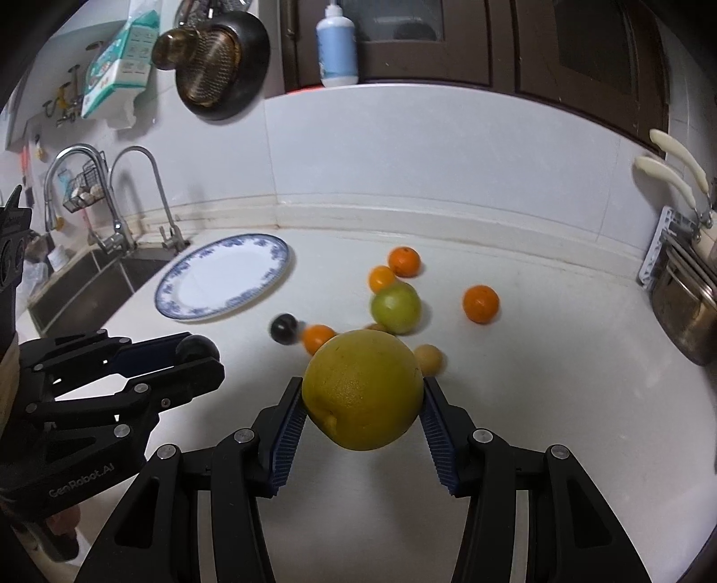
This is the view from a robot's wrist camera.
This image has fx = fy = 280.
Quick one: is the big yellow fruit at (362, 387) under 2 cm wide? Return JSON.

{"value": false}

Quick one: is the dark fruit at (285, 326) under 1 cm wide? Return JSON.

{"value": false}

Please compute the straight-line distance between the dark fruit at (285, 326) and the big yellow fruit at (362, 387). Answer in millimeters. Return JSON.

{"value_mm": 182}

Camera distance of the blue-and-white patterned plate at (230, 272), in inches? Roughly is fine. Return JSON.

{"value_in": 15}

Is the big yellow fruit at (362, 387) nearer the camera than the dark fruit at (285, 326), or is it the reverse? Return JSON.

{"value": "big yellow fruit"}

